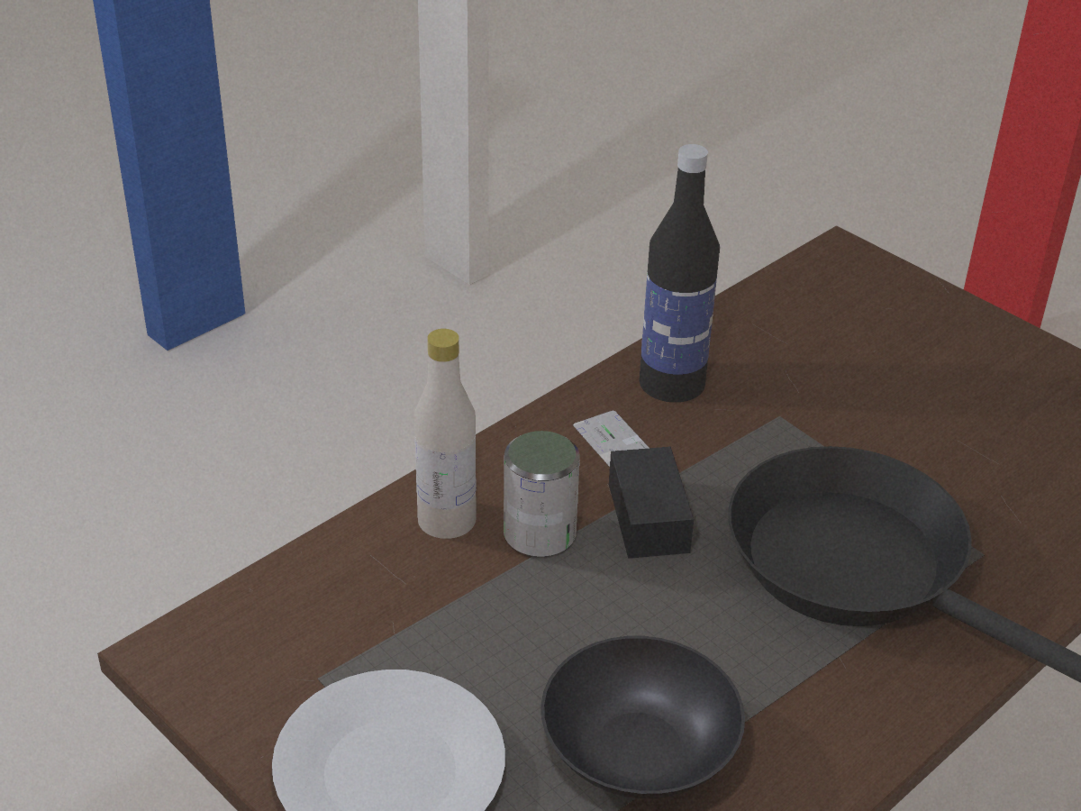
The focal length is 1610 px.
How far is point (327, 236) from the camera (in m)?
3.24
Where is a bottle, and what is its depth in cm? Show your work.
Pixel: (680, 289)
Opposite edges: (647, 269), (716, 276)
Size in pixels = √((716 - 647)² + (276 - 269)²) = 69 px
Real size ≈ 7.4 cm
Distance = focal length × real size / size in pixels = 1610 × 7.4 / 69 = 172.7 cm
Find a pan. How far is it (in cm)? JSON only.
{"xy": [865, 544], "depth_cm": 163.5}
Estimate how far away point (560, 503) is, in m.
1.57
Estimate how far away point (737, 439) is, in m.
1.77
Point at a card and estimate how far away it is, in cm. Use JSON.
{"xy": [609, 434], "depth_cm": 177.0}
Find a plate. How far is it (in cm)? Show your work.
Pixel: (389, 747)
Opposite edges: (277, 740), (502, 740)
Size in pixels = 502 - 277 = 225 px
Real size ≈ 19.5 cm
Distance = focal length × real size / size in pixels = 1610 × 19.5 / 225 = 139.5 cm
